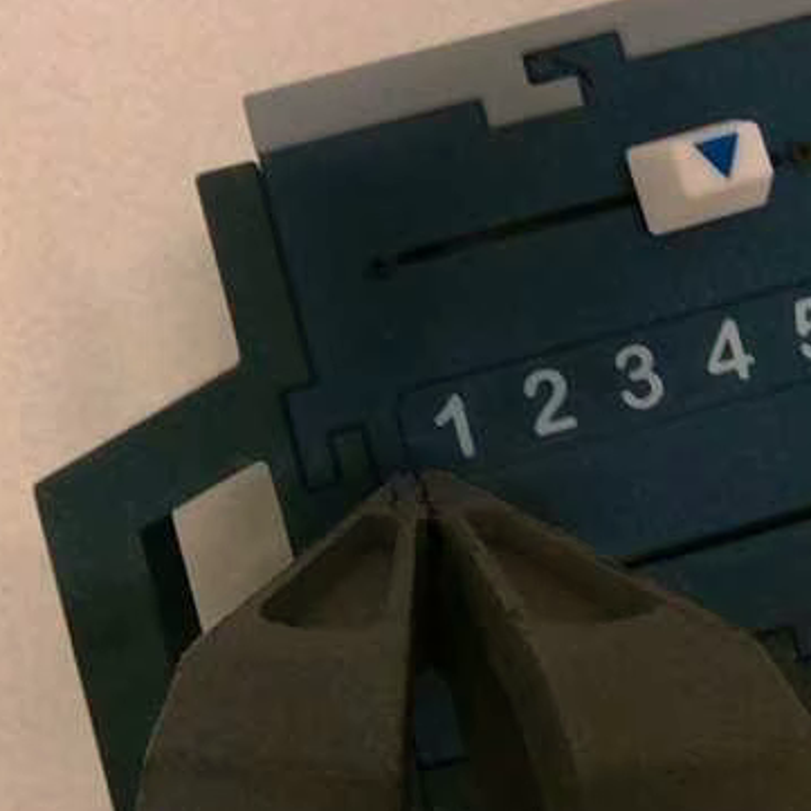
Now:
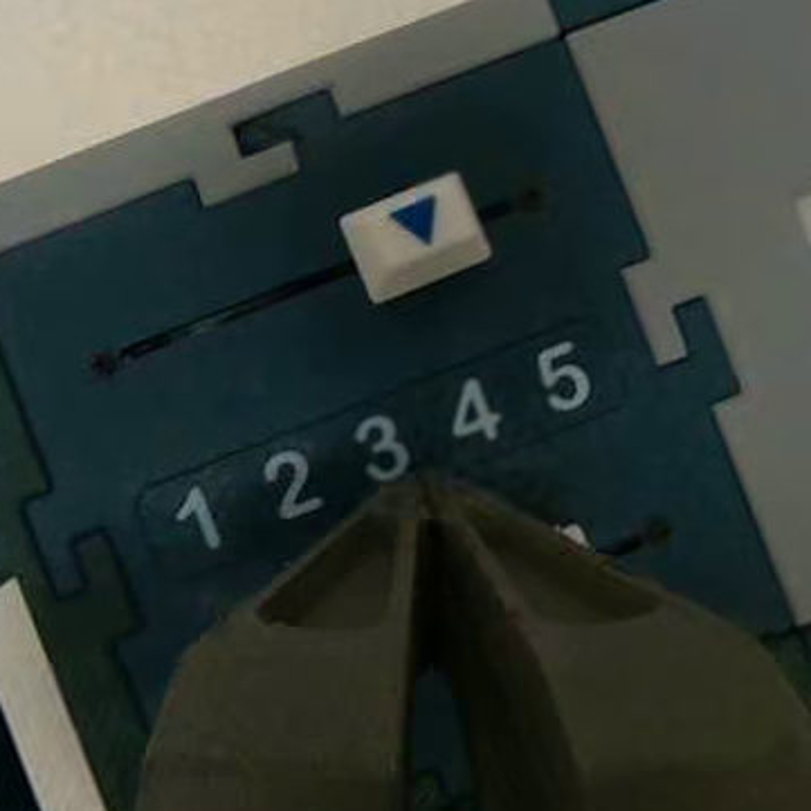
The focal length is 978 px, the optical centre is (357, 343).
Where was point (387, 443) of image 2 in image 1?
[644, 372]
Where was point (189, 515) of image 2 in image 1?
[447, 421]
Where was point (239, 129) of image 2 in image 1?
[529, 59]
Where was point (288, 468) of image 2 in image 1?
[547, 386]
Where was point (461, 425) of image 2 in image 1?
[716, 363]
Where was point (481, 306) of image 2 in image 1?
[745, 252]
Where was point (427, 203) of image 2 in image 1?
[730, 139]
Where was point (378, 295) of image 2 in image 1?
[657, 227]
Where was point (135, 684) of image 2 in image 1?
hidden
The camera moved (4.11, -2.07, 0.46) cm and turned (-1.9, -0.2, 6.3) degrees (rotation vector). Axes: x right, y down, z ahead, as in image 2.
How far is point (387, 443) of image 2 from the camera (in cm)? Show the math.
Same point in image 1: (644, 372)
Lens distortion: small
With the camera's turn undone = (644, 372) rotated by (1.9, 0.2, -6.3) degrees = (647, 308)
Disparity in x = 647 - 387 = 260 px
Pixels from centre = 647 - 357 = 290 px
Depth = (focal length · move right - pixels from centre · move ahead) / disparity = (978 · 4.11 - 290 · 0.46) / 260 = (4019.58 - 133.4) / 260 = 3886.18 / 260 = 14.9 cm
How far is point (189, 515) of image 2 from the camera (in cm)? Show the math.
Same point in image 1: (447, 421)
Lens distortion: small
With the camera's turn undone = (447, 421) rotated by (1.9, 0.2, -6.3) degrees = (456, 378)
Disparity in x = 456 - 189 = 267 px
Pixels from centre = 456 - 357 = 99 px
Depth = (focal length · move right - pixels from centre · move ahead) / disparity = (978 · 4.11 - 99 · 0.46) / 267 = (4019.58 - 45.54) / 267 = 3974.04 / 267 = 14.9 cm
